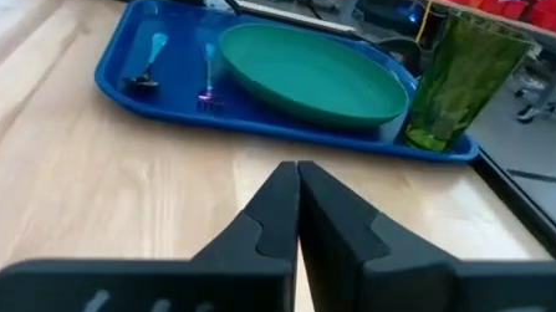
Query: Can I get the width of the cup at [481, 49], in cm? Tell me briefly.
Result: To grasp the cup at [481, 49], the gripper must open about 7.2 cm.
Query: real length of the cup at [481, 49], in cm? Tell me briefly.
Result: End to end, the cup at [481, 49] spans about 14.7 cm.
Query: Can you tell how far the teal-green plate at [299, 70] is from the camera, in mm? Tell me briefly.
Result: The teal-green plate at [299, 70] is at a depth of 558 mm.
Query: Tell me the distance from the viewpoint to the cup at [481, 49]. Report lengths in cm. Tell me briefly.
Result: The z-distance from the camera to the cup at [481, 49] is 39.2 cm.
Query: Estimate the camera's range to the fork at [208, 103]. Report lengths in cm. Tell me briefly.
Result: The fork at [208, 103] sits 42.6 cm from the camera.
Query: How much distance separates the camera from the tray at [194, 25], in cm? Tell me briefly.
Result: The depth of the tray at [194, 25] is 62.0 cm.
